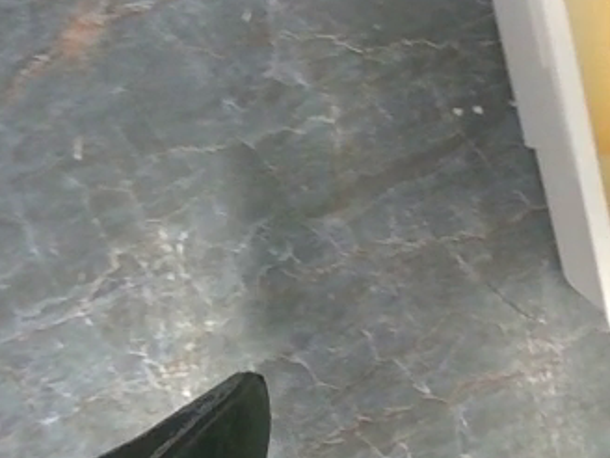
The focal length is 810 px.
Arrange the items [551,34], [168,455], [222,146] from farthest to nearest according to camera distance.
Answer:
1. [222,146]
2. [551,34]
3. [168,455]

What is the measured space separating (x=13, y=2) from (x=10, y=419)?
137mm

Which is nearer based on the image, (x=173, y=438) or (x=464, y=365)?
(x=173, y=438)

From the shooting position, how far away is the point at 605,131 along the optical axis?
0.892 ft

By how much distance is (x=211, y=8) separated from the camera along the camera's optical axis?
0.934ft

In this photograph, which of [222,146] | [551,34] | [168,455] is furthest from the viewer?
[222,146]

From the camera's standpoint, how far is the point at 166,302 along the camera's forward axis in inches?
11.44

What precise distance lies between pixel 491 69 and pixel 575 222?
7.0 cm

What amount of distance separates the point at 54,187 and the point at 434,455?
0.16 meters

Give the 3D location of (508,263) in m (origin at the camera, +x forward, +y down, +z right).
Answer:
(0.292, 0.013, 0.076)

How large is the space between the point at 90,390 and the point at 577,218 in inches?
6.89

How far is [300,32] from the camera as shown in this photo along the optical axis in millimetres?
286

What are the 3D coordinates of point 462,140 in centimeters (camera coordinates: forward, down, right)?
(28.9, -3.2, 5.7)

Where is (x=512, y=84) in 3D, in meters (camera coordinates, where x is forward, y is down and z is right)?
(0.284, -0.052, 0.074)

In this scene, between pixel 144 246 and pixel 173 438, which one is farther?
pixel 144 246

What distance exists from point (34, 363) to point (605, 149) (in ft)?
0.69

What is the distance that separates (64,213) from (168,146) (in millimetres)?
41

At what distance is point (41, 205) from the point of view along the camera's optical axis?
288 millimetres

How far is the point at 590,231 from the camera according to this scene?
228 mm

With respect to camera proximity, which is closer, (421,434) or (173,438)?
(173,438)

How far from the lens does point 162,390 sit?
292mm

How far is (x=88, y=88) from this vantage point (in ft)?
0.94

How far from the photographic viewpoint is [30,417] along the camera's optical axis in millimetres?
292
